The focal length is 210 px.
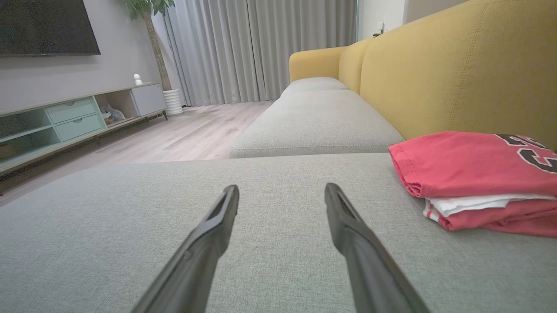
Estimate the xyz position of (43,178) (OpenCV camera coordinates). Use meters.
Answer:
(-1.752, 0.033, 1.515)

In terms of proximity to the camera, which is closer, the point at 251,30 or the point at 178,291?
the point at 178,291

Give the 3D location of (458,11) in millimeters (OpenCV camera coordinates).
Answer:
(433, -391, 486)

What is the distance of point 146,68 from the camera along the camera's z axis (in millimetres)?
2994

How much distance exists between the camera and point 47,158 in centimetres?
189.8

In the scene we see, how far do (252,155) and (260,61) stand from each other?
10.825ft

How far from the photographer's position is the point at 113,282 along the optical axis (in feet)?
0.69

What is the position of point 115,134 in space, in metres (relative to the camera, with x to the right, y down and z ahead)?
(-1.952, -0.474, 2.523)

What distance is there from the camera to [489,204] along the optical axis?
8.32 inches

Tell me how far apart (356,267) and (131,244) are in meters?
0.28

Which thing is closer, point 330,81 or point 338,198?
point 338,198

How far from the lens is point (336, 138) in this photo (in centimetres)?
62.2

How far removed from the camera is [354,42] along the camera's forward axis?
3.13 metres

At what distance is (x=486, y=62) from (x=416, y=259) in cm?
51.1

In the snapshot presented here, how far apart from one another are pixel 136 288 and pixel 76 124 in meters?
2.33

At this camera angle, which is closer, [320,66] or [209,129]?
[209,129]

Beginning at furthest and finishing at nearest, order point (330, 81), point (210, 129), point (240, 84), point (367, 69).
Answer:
point (240, 84)
point (210, 129)
point (330, 81)
point (367, 69)

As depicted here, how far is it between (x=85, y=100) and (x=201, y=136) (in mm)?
1051

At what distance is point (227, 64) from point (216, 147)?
2.42 meters

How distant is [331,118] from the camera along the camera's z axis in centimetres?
73.9

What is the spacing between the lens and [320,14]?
3.04m

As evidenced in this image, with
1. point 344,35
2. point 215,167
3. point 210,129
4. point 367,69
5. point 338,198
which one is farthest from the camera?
point 344,35

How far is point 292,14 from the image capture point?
121.67 inches
